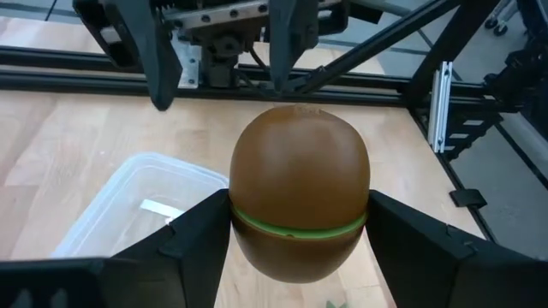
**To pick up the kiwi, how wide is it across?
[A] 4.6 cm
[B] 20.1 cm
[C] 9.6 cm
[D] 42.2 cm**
[A] 4.6 cm

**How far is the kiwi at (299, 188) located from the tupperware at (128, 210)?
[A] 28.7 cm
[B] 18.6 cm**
[A] 28.7 cm

